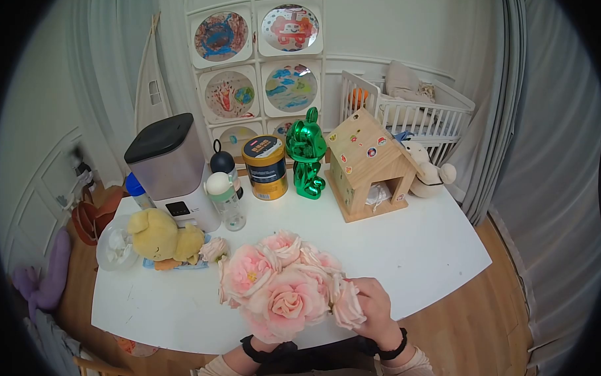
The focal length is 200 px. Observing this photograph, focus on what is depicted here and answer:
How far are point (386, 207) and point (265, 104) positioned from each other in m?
1.27

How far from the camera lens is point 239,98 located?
143.3cm

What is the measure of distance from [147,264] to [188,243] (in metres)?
0.21

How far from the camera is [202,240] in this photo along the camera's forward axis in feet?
1.65

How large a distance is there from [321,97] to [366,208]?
1.21 meters

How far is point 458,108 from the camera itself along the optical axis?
119.3cm

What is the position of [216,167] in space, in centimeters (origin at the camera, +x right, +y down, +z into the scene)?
(-24.7, -6.0, 56.2)

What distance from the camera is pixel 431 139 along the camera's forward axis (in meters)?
1.38

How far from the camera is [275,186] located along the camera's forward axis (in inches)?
24.69

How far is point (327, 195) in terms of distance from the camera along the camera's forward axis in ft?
2.19

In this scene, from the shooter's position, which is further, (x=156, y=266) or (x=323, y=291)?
(x=156, y=266)

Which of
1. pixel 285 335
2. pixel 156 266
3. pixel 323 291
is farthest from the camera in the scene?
pixel 156 266

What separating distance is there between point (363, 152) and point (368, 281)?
34.4 cm

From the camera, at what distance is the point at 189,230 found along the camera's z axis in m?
0.47

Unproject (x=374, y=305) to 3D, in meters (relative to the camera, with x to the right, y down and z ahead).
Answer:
(0.095, 0.152, 0.218)

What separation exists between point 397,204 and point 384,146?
23.9 cm

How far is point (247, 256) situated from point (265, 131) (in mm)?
1547

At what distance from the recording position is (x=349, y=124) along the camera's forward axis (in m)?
0.59

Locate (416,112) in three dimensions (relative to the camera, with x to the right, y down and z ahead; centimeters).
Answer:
(80.6, -52.7, 118.8)

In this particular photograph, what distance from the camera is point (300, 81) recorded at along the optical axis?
4.731ft

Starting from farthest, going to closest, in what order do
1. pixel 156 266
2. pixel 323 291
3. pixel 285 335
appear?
pixel 156 266, pixel 323 291, pixel 285 335

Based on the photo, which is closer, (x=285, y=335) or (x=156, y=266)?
(x=285, y=335)

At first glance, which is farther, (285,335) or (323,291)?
(323,291)
